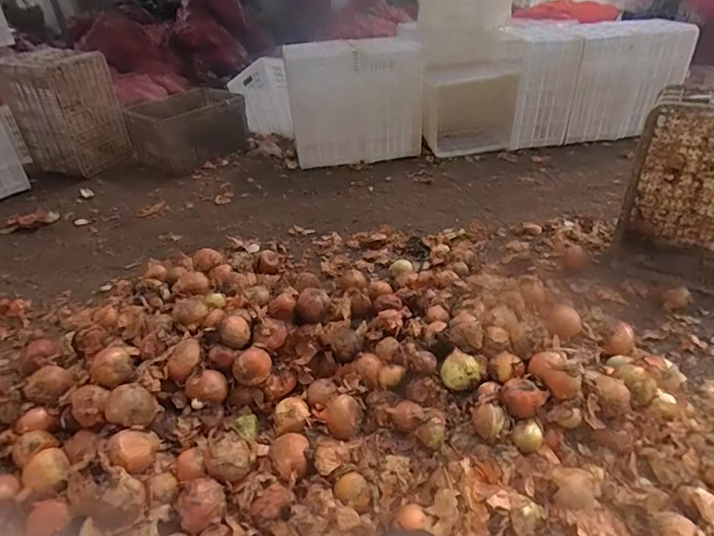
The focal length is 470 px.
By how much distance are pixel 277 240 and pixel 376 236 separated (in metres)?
0.41

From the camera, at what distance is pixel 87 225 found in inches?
80.80

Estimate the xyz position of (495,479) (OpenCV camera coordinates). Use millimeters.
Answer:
(252, 385, 848)

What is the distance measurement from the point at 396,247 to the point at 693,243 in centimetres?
103.4

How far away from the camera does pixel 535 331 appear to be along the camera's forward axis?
1.02 m

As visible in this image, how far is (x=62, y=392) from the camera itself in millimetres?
1043

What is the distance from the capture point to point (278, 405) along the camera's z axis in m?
1.02

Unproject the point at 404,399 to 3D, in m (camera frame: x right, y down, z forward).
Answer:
(0.104, 0.289, 1.028)

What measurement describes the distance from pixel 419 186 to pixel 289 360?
139.3cm

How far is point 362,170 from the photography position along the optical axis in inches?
102.23

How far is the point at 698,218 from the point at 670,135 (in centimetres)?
31.4

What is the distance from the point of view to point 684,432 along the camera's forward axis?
3.019ft

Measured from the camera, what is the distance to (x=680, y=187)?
1.59 m

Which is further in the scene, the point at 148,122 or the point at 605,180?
the point at 148,122

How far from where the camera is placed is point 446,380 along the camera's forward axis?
3.276 feet

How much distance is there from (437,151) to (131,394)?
217.7 cm

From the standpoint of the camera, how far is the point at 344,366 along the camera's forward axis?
3.574 feet

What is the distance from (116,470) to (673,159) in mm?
1794

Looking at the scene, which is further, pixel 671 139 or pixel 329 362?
pixel 671 139

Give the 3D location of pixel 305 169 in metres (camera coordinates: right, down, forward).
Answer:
(-0.304, -0.580, 2.755)

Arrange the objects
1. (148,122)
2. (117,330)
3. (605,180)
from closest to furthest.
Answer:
1. (117,330)
2. (605,180)
3. (148,122)

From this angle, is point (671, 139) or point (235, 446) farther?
point (671, 139)

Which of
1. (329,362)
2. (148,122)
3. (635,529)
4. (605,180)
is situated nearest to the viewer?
(635,529)
